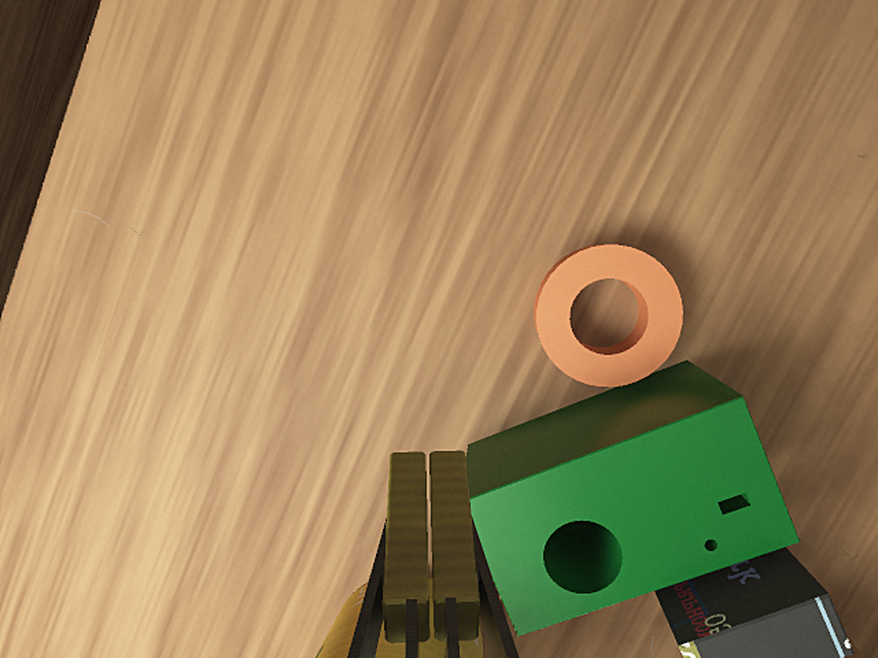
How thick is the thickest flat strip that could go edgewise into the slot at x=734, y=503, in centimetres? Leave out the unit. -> 0.5
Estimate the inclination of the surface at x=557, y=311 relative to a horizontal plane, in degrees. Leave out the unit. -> 0
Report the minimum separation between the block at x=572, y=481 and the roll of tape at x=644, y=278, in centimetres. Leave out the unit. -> 0.4
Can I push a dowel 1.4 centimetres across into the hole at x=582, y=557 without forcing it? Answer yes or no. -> Yes
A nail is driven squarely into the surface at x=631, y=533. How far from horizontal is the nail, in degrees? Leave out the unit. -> 90
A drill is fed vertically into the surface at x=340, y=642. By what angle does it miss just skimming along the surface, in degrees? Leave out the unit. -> 3
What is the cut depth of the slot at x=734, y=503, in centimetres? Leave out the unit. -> 0.9
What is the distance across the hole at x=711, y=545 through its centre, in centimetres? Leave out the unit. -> 0.4
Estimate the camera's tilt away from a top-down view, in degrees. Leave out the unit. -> 10
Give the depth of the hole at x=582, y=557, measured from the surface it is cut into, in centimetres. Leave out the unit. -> 5.0
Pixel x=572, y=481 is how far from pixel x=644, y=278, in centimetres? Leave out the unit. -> 9.0
